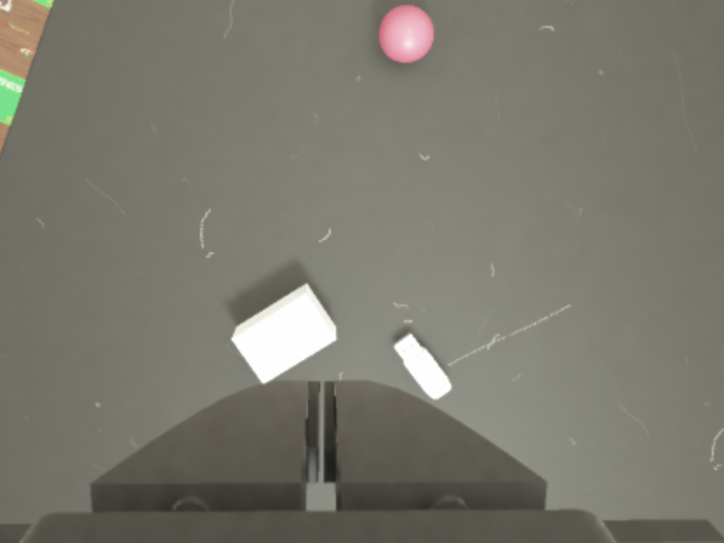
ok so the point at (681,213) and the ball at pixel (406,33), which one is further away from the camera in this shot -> the point at (681,213)
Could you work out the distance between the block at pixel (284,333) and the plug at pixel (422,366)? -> 84 mm
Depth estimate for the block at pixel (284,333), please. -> 369 mm
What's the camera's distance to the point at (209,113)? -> 359 mm
